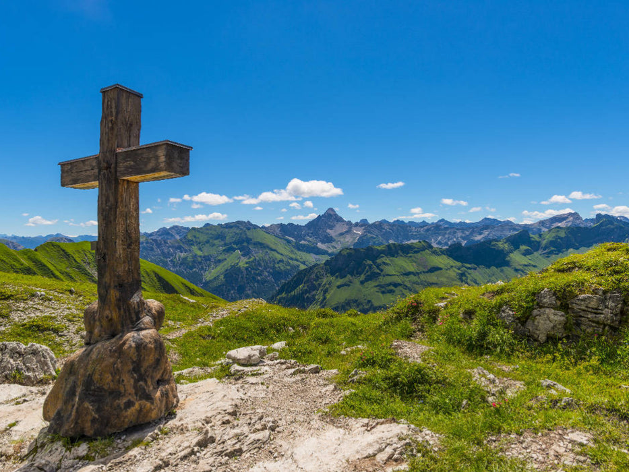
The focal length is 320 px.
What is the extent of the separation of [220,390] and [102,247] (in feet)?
20.3

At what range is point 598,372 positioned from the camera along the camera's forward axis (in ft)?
37.6

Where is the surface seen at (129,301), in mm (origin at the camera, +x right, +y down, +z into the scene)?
(-5467, 1949, 9299)

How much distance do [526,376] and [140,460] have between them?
11931 mm

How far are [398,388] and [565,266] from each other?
1252 cm

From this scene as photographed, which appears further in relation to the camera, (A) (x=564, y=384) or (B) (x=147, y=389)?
(A) (x=564, y=384)

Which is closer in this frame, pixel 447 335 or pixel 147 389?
pixel 147 389

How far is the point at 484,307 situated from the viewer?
52.8 ft

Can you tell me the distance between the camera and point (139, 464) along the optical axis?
7377 millimetres

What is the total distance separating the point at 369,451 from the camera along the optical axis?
7418 mm

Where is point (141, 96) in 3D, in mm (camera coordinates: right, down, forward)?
(-5340, -4268, 9700)

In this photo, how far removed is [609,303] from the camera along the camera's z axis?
523 inches

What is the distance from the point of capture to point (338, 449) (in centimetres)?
768

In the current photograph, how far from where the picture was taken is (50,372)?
13.7m

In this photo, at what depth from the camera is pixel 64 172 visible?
10.2 meters

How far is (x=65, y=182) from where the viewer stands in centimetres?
1014

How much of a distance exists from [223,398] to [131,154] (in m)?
7.99

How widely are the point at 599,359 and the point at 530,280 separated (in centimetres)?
508

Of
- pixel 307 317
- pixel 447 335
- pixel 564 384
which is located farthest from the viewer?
pixel 307 317

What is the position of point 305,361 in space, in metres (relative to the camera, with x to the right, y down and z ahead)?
(-0.46, 5.80, 14.77)

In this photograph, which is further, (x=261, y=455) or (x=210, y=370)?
(x=210, y=370)

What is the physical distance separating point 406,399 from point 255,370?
251 inches

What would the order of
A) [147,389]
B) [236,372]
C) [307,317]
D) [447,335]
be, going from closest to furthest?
1. [147,389]
2. [236,372]
3. [447,335]
4. [307,317]
